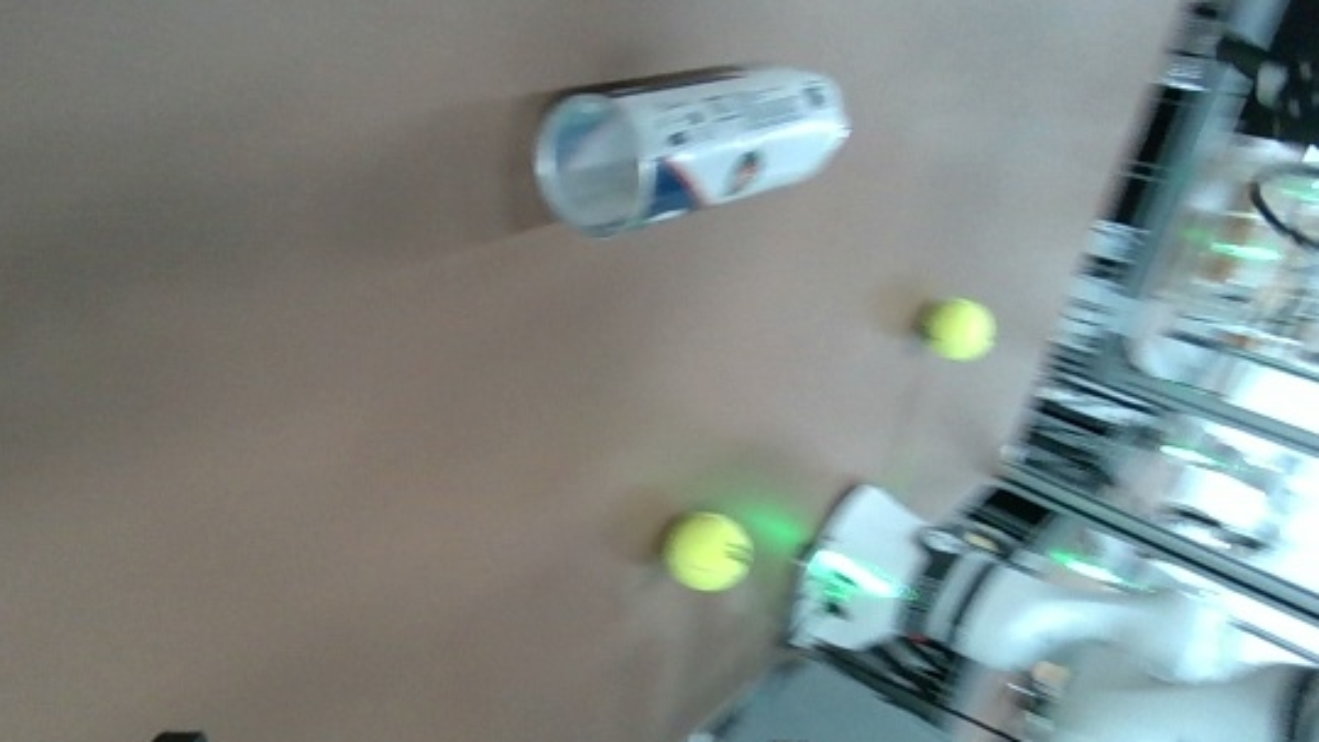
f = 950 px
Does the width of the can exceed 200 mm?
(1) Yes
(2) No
2
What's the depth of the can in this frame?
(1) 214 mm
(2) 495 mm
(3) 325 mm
2
